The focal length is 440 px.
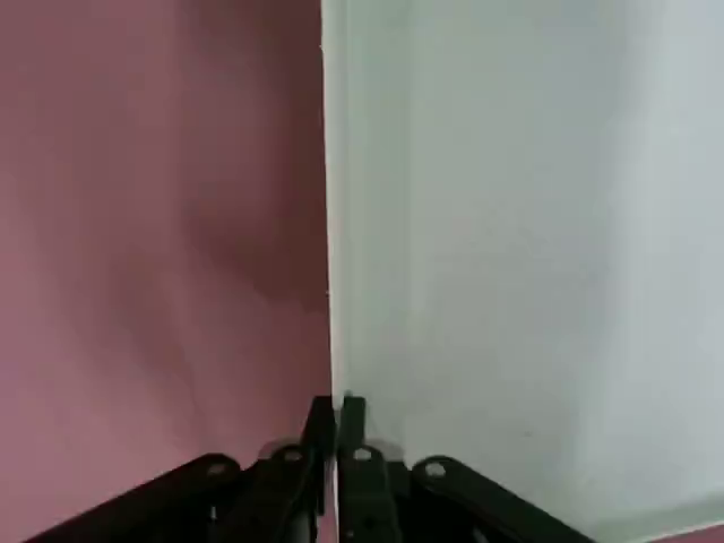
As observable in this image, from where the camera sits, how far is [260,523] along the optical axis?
0.077 m

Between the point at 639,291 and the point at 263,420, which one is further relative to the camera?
the point at 263,420

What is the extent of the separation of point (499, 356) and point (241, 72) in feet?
0.461

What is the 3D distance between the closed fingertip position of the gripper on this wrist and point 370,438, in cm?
2.0

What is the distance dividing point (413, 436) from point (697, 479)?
0.457ft

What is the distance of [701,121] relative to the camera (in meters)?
0.160

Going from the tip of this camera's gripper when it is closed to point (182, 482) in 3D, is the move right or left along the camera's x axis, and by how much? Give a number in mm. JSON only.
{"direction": "left", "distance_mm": 32}

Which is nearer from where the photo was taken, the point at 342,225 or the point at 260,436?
the point at 342,225

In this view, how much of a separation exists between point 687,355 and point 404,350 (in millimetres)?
126

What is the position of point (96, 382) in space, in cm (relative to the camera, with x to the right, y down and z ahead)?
(-11.6, 4.6, 18.8)

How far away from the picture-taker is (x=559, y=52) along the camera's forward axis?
5.83 inches

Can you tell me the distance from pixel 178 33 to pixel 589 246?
0.544 ft

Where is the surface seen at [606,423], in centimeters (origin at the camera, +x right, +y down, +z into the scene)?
(10.3, 6.2, 18.5)

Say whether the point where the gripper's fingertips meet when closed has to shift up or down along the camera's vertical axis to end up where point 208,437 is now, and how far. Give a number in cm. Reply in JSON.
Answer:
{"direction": "down", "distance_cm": 2.4}

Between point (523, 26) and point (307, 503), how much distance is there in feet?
0.523

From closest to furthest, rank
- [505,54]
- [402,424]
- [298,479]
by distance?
1. [298,479]
2. [505,54]
3. [402,424]

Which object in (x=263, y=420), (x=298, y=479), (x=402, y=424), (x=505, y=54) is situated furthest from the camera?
(x=263, y=420)

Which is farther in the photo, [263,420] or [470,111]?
[263,420]

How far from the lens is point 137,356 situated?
0.186m

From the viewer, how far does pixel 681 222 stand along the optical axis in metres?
0.170

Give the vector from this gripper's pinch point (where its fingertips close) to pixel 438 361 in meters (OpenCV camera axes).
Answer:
(0.036, -0.019, 0.008)

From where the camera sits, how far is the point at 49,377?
184 mm

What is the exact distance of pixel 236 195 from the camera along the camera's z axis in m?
0.168

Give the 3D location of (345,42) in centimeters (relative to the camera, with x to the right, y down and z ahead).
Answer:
(-0.6, -7.7, 14.2)

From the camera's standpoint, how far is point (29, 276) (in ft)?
0.556

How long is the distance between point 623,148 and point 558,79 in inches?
1.42

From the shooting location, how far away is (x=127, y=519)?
0.085m
